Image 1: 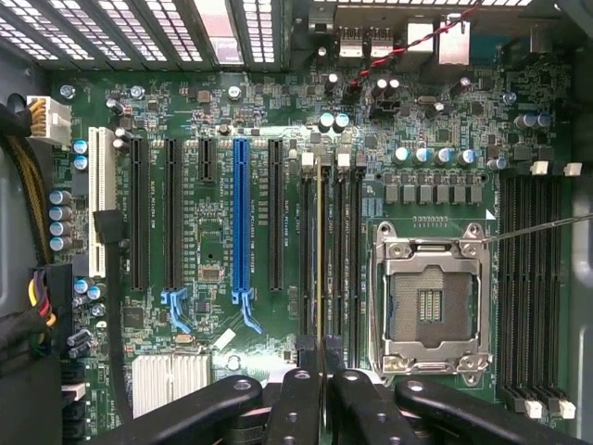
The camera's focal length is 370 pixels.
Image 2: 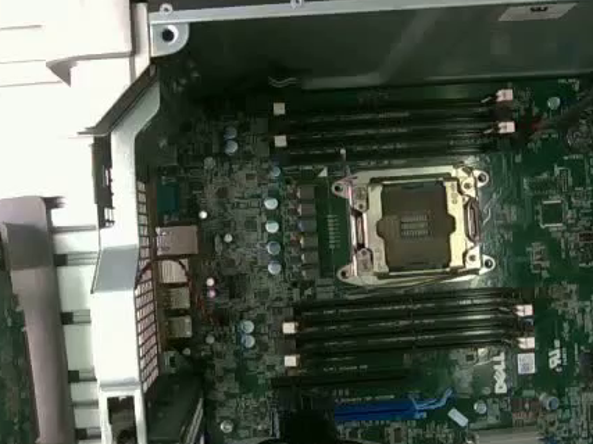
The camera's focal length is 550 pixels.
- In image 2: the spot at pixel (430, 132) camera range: 14 in
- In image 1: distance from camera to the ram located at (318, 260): 9 in
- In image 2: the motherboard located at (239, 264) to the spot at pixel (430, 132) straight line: 6 in
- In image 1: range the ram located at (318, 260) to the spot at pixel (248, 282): 2 in
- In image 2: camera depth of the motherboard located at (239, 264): 14 in
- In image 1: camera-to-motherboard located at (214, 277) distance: 9 in
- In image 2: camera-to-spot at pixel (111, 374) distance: 8 in
